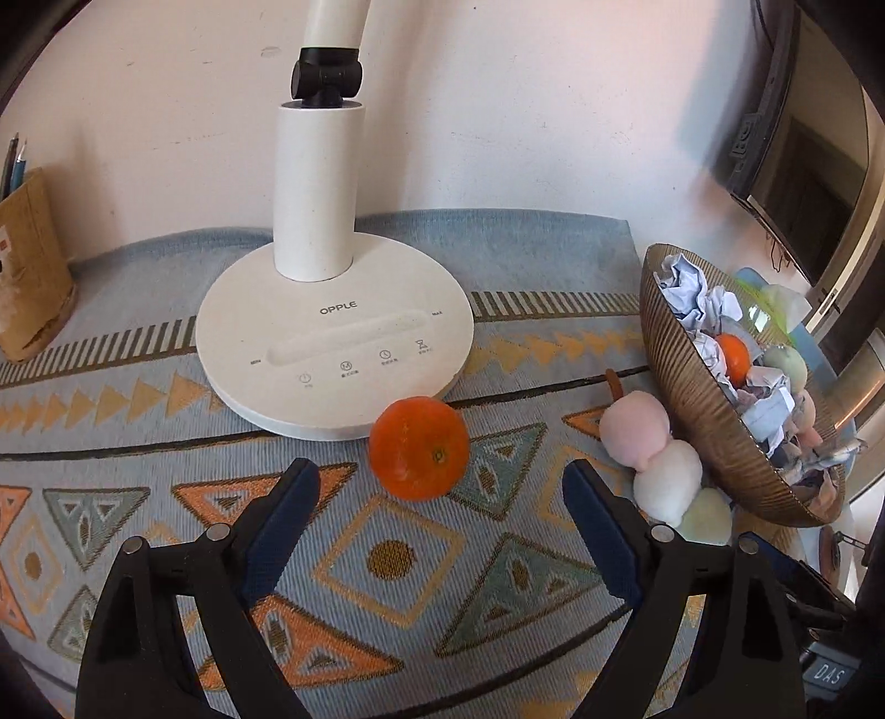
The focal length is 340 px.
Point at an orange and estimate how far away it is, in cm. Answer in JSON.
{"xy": [419, 443], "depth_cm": 11.7}
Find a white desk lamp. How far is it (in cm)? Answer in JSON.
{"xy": [333, 323], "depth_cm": 16.7}
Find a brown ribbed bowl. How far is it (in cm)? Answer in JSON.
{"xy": [717, 433], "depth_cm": 12.4}
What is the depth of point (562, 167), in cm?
25.7
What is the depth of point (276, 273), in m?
0.182
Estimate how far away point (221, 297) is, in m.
0.161
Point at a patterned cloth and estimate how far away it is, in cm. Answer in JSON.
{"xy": [471, 603], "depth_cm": 11.2}
